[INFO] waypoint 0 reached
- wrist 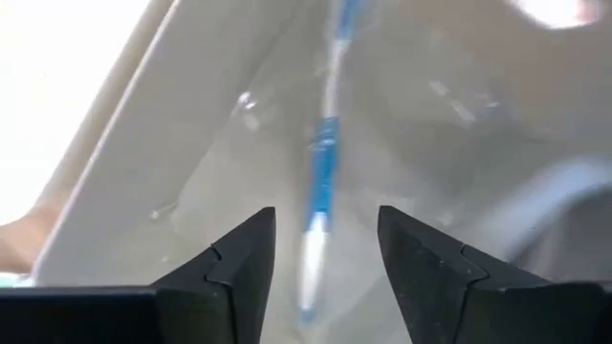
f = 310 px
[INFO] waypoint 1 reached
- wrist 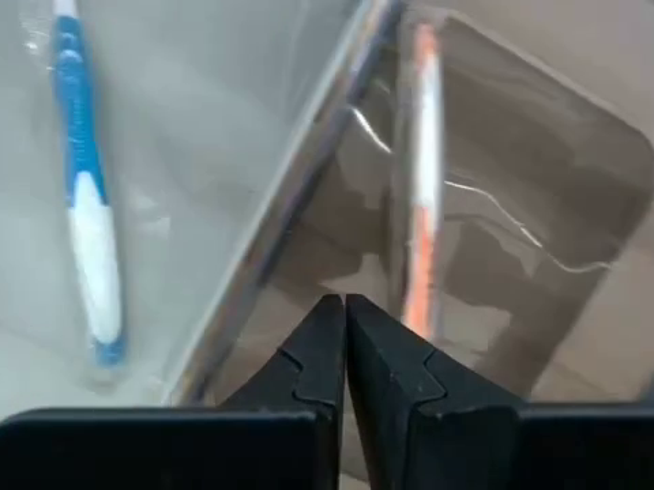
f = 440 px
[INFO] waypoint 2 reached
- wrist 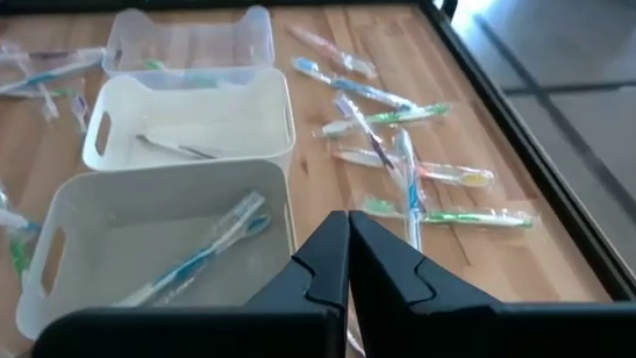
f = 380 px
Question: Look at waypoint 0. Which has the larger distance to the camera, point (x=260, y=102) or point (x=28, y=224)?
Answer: Point (x=28, y=224) is further away.

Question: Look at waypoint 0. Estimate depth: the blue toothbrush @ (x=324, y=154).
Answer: Approximately 17 centimetres.

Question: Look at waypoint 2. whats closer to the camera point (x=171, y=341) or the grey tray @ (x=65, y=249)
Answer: Pretty sure it's point (x=171, y=341).

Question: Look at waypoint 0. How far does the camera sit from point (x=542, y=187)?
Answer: 16 centimetres, roughly.

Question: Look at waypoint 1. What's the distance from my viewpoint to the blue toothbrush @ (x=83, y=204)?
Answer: 15 centimetres from the camera.

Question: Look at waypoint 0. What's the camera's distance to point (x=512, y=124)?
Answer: It's 15 centimetres away.

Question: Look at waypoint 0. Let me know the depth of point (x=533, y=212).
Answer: The depth is 16 centimetres.

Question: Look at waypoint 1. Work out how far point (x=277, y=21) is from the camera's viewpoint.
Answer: Depth: 15 centimetres.

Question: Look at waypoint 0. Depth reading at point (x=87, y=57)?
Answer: The depth is 17 centimetres.

